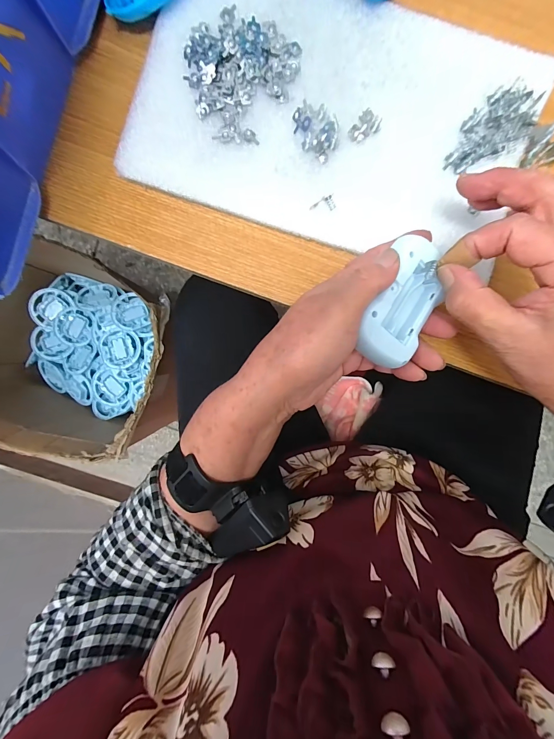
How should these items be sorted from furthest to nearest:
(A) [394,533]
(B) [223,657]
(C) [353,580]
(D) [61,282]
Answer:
(D) [61,282] > (A) [394,533] > (C) [353,580] > (B) [223,657]

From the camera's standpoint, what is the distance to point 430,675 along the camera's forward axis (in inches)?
5.80

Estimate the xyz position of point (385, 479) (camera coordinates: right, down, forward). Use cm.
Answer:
(10.9, 11.0, 30.9)

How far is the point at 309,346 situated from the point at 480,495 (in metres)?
0.517

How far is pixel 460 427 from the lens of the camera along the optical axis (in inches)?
21.35

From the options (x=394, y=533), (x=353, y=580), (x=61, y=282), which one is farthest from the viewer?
(x=61, y=282)

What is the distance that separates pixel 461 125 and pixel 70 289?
1.034 meters

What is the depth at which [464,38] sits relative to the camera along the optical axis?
9.52 inches

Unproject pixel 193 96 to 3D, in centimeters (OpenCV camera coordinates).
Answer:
(-6.5, -21.3, 24.1)

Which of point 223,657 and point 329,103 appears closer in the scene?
point 223,657

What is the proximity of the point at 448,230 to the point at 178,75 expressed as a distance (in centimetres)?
24.4

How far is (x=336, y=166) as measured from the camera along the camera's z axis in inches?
9.63

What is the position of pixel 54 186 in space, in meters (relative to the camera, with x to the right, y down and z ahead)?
(-0.185, -0.152, 0.257)

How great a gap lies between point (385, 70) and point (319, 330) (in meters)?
0.233

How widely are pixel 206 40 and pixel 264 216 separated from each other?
0.138 m

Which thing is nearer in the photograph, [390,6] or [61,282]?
[390,6]

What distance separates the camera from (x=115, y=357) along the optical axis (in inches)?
33.28

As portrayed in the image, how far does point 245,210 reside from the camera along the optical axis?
0.812 feet

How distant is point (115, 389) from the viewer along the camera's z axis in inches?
34.74

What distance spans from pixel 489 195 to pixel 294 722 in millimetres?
294

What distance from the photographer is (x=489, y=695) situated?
0.443 ft

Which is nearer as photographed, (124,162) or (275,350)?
(275,350)

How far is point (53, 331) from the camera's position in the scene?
35.89 inches
